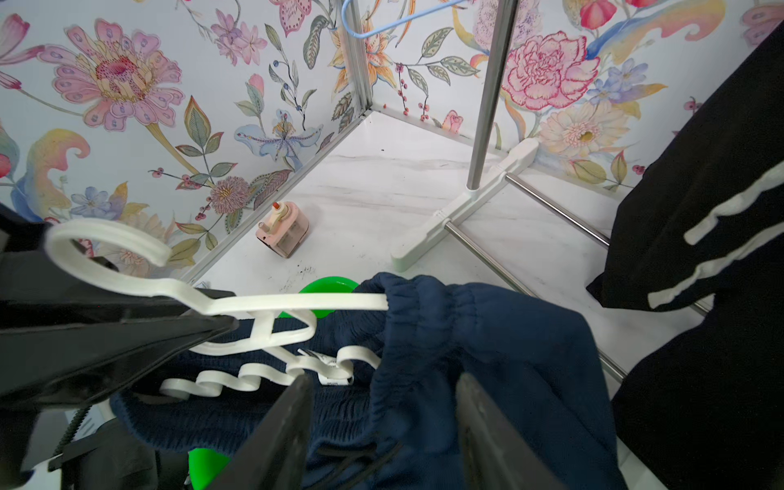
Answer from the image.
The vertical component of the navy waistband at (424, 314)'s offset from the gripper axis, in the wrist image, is 2 mm up.
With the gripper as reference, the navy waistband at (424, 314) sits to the right.
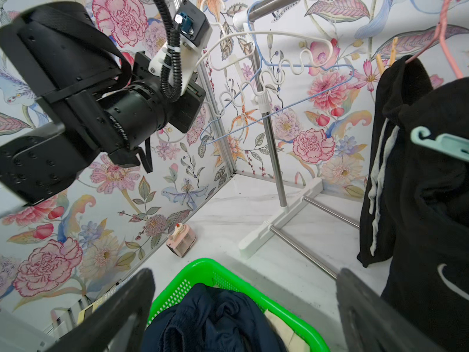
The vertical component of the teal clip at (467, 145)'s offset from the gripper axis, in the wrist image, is 35 mm up.
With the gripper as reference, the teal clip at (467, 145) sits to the right.
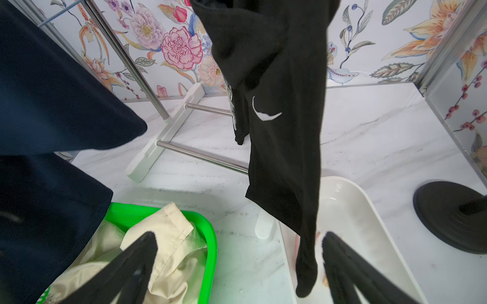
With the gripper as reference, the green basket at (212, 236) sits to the left.
